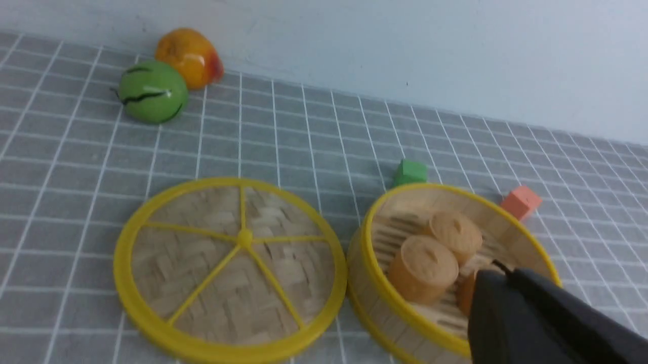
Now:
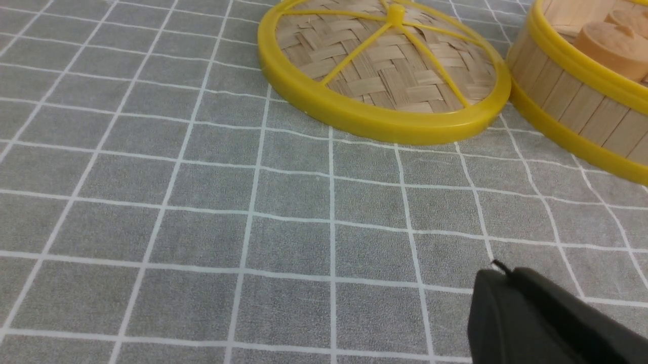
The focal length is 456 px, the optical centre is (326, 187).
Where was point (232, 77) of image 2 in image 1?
[87, 308]
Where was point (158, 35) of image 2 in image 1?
[14, 259]
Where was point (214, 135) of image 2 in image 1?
out of view
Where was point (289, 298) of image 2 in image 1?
out of view
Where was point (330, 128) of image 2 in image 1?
[177, 361]
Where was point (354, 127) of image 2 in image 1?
out of view
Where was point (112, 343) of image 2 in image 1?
out of view
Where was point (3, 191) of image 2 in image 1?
out of view
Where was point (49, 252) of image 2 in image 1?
out of view
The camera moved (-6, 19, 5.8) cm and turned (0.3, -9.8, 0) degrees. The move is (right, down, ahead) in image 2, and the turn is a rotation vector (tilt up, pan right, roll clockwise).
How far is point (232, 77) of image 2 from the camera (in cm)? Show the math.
Match in image 1: (87, 308)
Lens distortion: small
With the camera's turn undone = (87, 308) rotated by (-0.3, 9.8, 0) degrees = (179, 302)
Shift in y = 302 - 77 = 225 px
Pixels from centre = 302 - 187 = 115 px
Depth = (focal length * move down - pixels from centre * move ahead) / shift = (456 * 19 - 115 * 5.8) / 225 = (8664 - 667) / 225 = 7997 / 225 = 35.5 cm
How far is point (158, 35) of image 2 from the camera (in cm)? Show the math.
Match in image 1: (14, 259)
Lens distortion: small
With the camera's turn undone = (14, 259) rotated by (-0.3, 9.8, 0) degrees = (117, 255)
Shift in y = 255 - 35 = 220 px
Pixels from centre = 255 - 187 = 68 px
Depth = (focal length * move down - pixels from centre * move ahead) / shift = (456 * 19 - 68 * 5.8) / 220 = (8664 - 394.4) / 220 = 8269.6 / 220 = 37.6 cm
